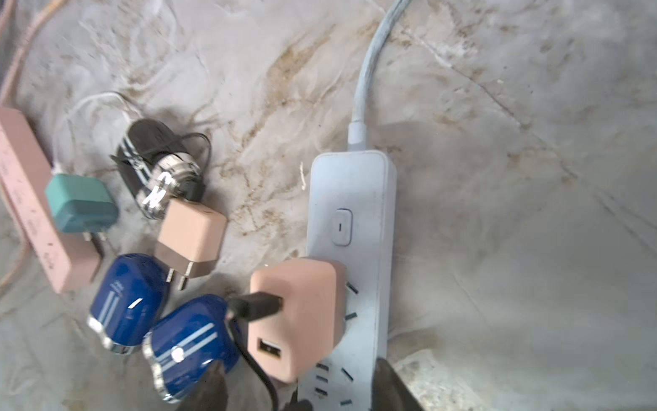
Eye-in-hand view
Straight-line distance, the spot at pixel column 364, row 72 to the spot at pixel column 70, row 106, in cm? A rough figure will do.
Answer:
32 cm
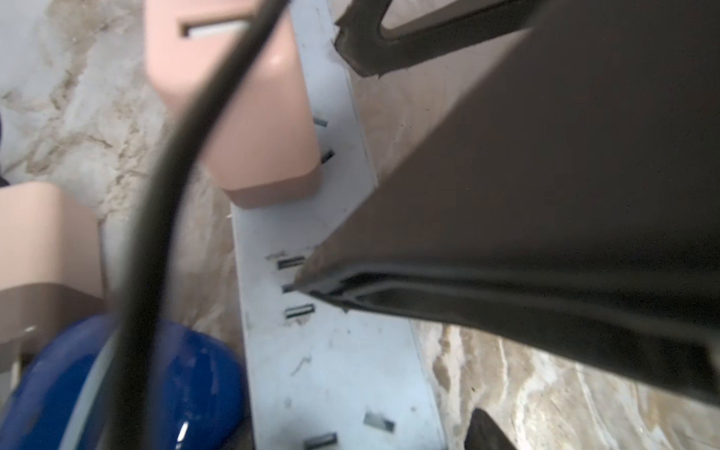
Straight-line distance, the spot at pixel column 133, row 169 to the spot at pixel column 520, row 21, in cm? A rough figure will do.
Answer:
14 cm
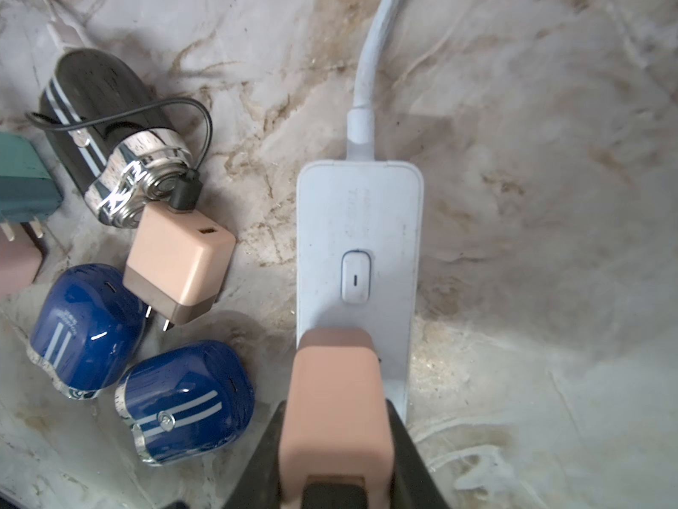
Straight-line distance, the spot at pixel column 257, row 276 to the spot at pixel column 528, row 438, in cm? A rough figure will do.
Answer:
14 cm
